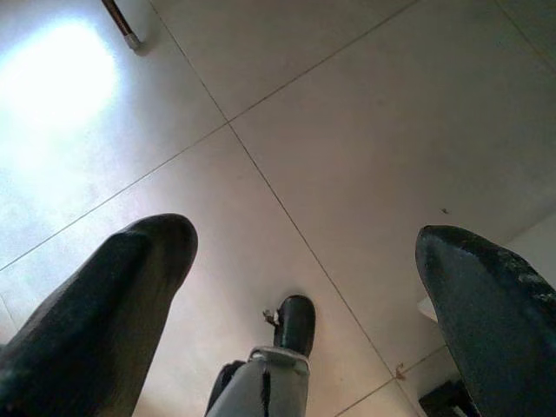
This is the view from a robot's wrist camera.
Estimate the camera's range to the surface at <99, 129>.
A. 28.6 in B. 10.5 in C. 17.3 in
A
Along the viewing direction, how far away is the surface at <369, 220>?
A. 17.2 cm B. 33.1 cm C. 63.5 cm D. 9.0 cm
C
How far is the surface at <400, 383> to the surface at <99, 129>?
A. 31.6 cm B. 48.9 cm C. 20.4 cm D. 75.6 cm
D
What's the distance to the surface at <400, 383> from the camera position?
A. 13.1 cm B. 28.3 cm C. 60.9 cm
C
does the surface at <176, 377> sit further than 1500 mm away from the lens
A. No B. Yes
A
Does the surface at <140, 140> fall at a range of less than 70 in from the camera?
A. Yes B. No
A
